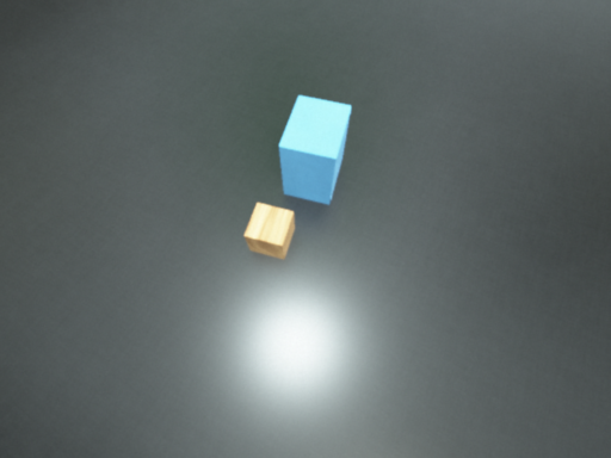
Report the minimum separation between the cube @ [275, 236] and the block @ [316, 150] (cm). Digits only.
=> 3.2
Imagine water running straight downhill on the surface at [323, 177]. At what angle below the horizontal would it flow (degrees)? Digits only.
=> 90
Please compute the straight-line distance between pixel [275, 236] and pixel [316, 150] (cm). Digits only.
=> 7.2
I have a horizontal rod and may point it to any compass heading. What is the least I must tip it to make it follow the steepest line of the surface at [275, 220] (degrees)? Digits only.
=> 0
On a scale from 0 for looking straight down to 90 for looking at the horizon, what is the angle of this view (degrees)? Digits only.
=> 26
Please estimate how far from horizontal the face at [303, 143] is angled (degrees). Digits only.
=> 0
